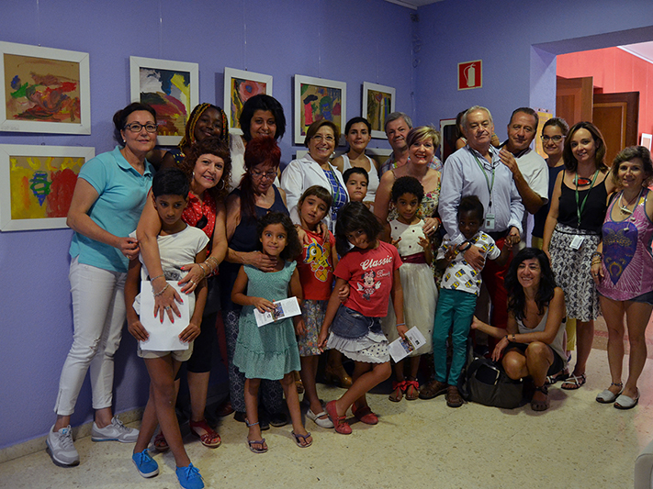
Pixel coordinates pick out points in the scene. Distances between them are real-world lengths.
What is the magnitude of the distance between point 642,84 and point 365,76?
6.84 meters

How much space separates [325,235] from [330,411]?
1.04 meters

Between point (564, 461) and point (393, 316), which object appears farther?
point (393, 316)

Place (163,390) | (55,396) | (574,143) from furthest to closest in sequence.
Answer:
(574,143)
(55,396)
(163,390)

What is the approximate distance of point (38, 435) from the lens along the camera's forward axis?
10.1ft

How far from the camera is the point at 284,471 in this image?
284 cm

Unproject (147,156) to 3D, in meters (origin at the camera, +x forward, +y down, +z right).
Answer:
(3.30, -0.52, -1.06)

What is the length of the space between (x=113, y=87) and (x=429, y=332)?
2484 mm

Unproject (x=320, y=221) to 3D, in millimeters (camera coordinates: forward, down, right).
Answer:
(3313, -137, -38)

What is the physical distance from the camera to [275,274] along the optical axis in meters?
3.01

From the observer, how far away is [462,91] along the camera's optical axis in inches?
203

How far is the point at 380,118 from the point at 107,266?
9.69 feet

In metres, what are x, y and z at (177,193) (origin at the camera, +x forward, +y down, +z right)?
(2.57, -0.24, -0.69)

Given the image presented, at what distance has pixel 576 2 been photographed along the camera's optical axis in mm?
4410

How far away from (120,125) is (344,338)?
1719 mm

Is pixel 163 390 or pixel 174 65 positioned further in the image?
pixel 174 65

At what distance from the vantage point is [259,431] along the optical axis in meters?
3.07

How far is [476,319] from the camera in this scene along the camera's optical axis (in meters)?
3.67

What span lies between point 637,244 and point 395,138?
5.85 ft

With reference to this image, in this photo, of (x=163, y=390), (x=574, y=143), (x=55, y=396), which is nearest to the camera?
(x=163, y=390)

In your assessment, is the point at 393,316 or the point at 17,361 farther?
the point at 393,316

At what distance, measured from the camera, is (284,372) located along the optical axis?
2.99 meters

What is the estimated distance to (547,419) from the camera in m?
3.43
